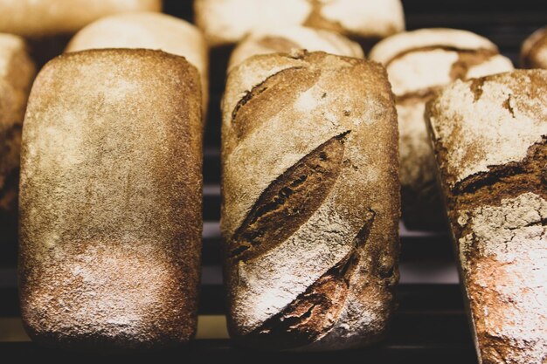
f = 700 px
In this image, is the spot at pixel (338, 74) over 40 centimetres away from the camera? True or false? true
Is it more than 26 centimetres from the camera to the spot at pixel (57, 14)? True or false? true
Depth check: is the spot at pixel (337, 10) in front of the spot at pixel (236, 133) from the camera's point of view? True or false? false
what's the real distance the spot at pixel (57, 14) to the loaf of bread seen at (111, 202) approximately 21.8 centimetres
For this image, determine the depth of the loaf of bread seen at (111, 202). approximately 48.9 centimetres
Give me the direct distance from the spot at pixel (338, 74) to the spot at pixel (236, 133). approximately 8.6 centimetres
